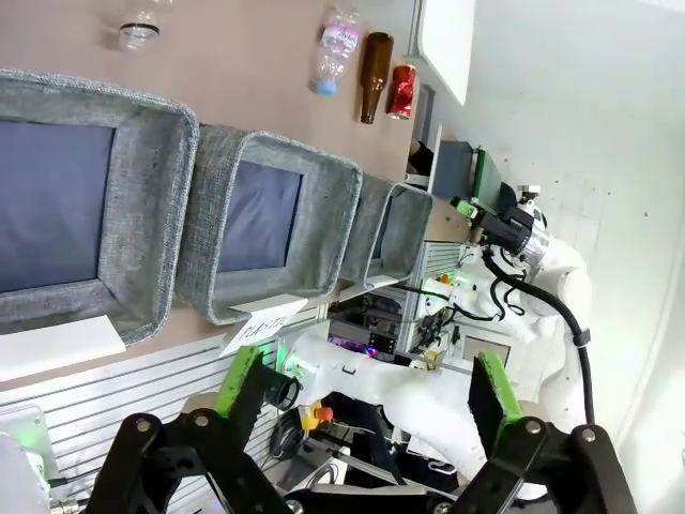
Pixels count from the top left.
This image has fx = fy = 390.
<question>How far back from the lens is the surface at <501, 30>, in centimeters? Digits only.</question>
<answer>295.8</answer>
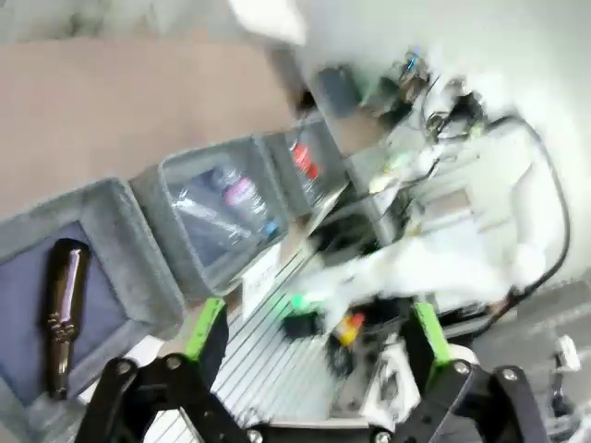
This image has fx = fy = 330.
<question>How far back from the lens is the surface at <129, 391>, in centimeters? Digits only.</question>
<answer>8.4</answer>
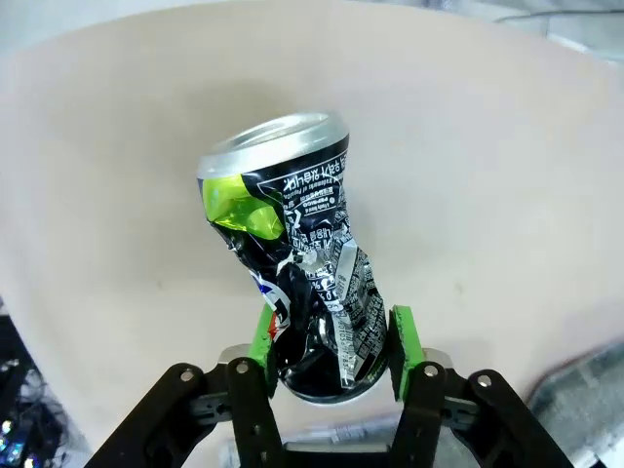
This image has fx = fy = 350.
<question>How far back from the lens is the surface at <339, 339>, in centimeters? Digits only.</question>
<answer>12.6</answer>
